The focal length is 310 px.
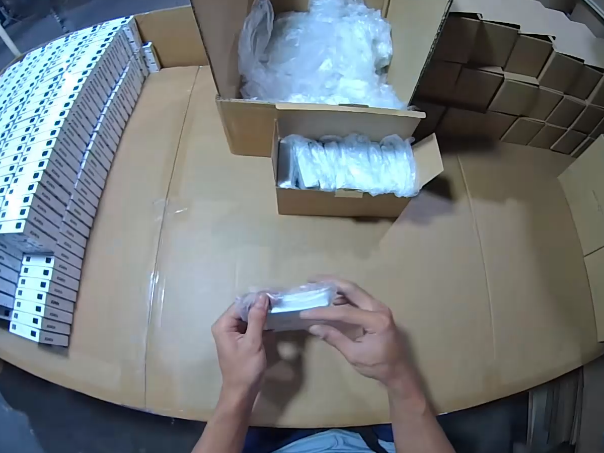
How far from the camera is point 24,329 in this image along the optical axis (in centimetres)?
34.3

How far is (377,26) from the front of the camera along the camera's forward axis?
0.506 meters

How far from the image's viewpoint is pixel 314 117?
0.443 meters

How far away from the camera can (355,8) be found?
1.668ft

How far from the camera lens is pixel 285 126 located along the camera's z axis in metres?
0.466

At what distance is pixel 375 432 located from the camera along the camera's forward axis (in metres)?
0.437

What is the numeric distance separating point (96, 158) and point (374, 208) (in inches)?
21.55

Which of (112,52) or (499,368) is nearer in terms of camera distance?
(499,368)

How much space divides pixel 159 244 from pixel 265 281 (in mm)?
207

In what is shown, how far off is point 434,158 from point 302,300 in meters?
0.283

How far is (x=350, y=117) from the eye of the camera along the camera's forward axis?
1.429 feet

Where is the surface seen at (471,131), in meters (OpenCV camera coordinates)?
(0.384, -0.207, 0.598)

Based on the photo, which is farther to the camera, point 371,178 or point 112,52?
point 112,52

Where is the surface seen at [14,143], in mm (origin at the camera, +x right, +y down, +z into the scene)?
(-548, -152, 383)

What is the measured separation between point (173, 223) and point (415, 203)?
44.9cm

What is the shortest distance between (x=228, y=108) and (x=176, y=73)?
13.46 inches

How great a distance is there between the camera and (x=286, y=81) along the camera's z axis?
0.499 m

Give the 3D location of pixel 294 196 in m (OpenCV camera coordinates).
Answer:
(-0.012, -0.049, 0.505)

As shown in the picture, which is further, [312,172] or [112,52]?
[112,52]

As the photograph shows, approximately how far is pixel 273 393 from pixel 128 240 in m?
0.376

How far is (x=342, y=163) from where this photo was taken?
468 millimetres
